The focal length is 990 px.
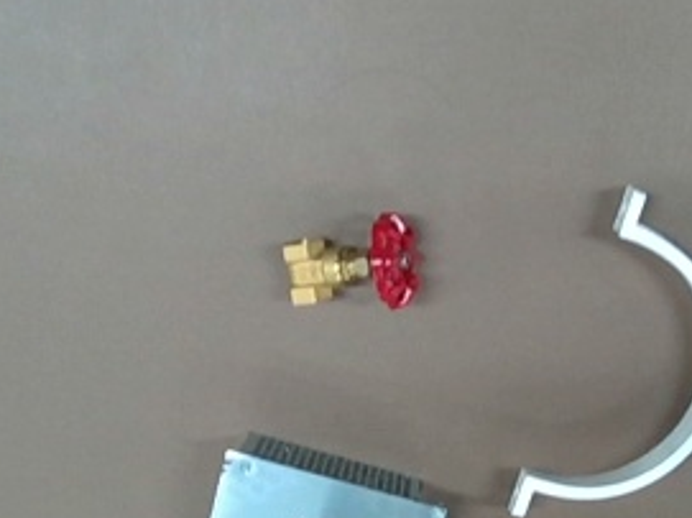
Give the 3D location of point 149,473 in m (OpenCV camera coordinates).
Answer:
(-0.119, 0.132, 0.602)

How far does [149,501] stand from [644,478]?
11.77 inches

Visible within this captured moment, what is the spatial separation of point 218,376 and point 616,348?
0.770 feet

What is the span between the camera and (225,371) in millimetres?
589

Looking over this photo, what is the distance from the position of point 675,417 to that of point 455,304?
14.7 cm

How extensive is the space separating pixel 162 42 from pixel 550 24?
0.211 meters

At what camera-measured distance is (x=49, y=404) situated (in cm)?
60.2

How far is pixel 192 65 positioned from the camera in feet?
1.851

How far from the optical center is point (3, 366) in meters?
0.600

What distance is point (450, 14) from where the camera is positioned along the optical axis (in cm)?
54.8

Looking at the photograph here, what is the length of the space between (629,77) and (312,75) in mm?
173

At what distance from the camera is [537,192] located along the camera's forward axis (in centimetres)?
55.7

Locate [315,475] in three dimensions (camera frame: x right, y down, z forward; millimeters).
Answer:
(-17, 124, 554)

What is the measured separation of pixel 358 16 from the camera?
55.2cm

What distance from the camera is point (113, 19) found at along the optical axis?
22.23 inches

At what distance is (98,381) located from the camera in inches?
23.49

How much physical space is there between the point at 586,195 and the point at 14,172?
0.323m

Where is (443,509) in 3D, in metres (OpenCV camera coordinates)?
(0.056, 0.143, 0.551)
